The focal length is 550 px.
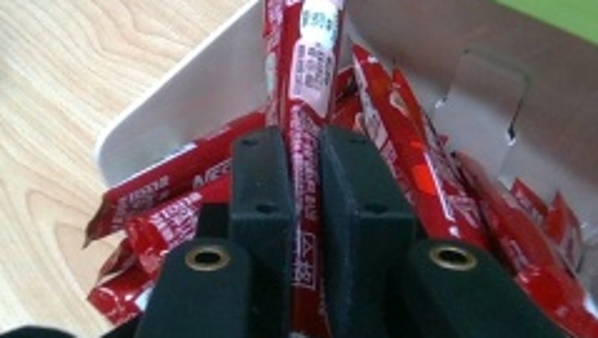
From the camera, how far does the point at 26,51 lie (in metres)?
0.34

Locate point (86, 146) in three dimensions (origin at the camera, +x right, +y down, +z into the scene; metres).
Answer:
(-0.118, -0.012, 0.291)

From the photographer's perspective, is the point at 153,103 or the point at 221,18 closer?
the point at 153,103

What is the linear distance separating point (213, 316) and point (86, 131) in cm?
26.4

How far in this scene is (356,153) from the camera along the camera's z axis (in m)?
0.09

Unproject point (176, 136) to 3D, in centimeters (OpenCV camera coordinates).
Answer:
(-4.1, -1.1, 17.7)

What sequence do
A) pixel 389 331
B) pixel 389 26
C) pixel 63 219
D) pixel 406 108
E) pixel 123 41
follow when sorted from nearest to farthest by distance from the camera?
pixel 389 331, pixel 406 108, pixel 389 26, pixel 63 219, pixel 123 41

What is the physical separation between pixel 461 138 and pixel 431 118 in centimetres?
1.5

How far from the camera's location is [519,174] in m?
0.24

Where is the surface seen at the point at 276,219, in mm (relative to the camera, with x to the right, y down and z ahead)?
(-3, 7, 76)

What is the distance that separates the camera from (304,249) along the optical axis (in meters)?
0.09

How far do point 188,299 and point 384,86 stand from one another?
156mm

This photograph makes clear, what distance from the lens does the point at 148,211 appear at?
6.46 inches

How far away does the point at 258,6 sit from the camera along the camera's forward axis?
18.4 centimetres

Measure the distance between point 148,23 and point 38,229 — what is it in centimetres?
15.5

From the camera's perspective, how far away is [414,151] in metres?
0.18

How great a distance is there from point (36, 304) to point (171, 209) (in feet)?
0.40

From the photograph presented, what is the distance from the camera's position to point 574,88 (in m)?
0.19

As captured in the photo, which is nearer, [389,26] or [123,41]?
[389,26]

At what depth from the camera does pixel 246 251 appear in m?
0.08

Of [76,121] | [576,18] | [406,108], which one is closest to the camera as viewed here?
[576,18]

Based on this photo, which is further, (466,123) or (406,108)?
(466,123)

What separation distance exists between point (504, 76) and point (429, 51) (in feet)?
0.10
